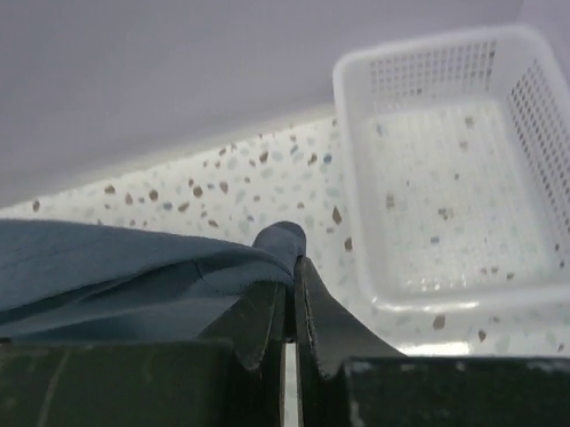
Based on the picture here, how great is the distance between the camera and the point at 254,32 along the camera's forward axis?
0.564 metres

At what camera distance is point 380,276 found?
520mm

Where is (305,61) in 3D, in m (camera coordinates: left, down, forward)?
(-0.029, -0.212, 0.624)

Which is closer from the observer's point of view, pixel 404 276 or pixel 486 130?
pixel 404 276

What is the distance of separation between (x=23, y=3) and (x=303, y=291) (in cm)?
52.1

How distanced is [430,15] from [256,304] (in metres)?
0.603

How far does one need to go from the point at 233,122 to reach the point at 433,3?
0.327m

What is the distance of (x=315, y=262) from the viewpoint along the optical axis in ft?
1.946

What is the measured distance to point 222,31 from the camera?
0.554m

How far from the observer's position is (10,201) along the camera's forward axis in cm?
74.2

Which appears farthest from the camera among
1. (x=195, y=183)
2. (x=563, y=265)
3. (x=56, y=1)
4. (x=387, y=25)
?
(x=195, y=183)

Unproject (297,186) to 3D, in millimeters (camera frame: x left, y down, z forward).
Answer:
(-18, -38, 645)

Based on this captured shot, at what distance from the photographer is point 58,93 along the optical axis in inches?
23.27

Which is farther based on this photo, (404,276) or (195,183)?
(195,183)

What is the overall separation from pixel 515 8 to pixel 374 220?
0.361 meters

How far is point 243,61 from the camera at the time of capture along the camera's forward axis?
0.602 metres

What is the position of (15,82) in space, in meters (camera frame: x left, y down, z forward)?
(0.337, -0.164, 0.563)

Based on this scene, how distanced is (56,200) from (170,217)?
20.6cm

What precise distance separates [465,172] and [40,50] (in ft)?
1.820

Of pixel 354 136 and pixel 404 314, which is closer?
pixel 404 314

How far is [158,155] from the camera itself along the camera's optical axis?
2.351 ft

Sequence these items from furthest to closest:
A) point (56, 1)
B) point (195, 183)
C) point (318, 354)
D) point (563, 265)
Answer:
point (195, 183) > point (563, 265) > point (56, 1) > point (318, 354)

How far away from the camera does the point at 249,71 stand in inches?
24.41
